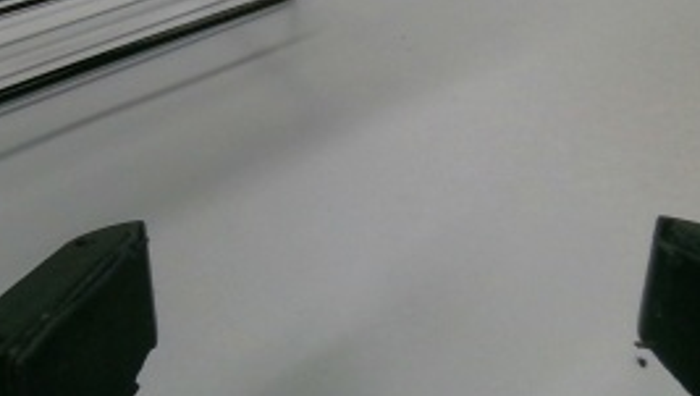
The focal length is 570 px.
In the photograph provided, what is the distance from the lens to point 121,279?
7.9 cm

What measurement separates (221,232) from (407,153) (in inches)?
2.76

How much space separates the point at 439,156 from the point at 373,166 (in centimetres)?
2.4

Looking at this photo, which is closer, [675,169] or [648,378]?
[648,378]

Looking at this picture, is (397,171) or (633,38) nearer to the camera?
(397,171)

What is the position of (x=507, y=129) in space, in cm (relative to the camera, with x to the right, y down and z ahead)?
(5.8, -2.5, 21.1)

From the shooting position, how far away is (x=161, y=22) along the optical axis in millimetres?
235

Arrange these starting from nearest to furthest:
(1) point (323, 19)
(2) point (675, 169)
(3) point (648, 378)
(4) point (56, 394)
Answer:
1. (4) point (56, 394)
2. (3) point (648, 378)
3. (2) point (675, 169)
4. (1) point (323, 19)

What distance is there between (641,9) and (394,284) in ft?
0.639

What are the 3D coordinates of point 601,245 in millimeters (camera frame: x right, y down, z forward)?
(80, 15, 182)

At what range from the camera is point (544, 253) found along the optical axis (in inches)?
7.02

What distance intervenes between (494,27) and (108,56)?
0.160 m

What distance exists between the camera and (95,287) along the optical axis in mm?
73

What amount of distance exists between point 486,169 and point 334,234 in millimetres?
60

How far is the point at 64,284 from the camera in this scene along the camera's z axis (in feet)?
0.234

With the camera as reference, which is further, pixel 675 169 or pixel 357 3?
pixel 357 3

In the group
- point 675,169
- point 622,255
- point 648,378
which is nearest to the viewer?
point 648,378

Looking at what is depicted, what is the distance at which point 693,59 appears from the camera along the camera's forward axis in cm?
24.7

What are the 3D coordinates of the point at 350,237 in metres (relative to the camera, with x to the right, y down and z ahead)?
(0.000, 0.012, 0.176)

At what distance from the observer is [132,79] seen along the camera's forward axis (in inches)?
8.38

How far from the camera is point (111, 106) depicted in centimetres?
20.4

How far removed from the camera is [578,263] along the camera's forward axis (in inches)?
6.96

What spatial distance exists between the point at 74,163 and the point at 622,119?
199mm
